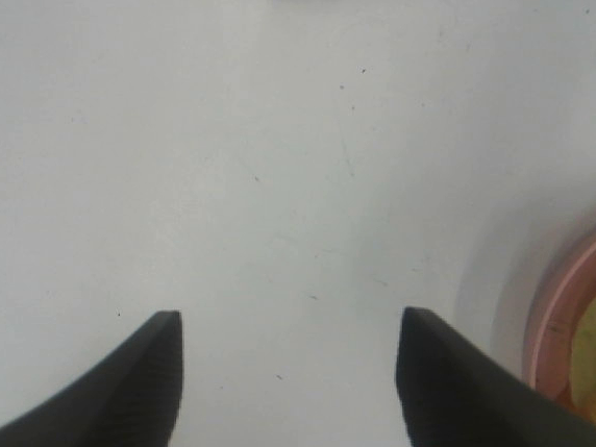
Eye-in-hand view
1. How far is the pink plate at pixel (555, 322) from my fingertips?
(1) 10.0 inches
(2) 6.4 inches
1
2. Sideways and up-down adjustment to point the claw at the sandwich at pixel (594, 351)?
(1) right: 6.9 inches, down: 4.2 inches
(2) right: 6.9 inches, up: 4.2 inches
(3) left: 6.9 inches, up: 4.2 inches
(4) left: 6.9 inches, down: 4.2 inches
1
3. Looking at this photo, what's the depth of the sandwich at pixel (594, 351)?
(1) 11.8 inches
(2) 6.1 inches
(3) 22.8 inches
1
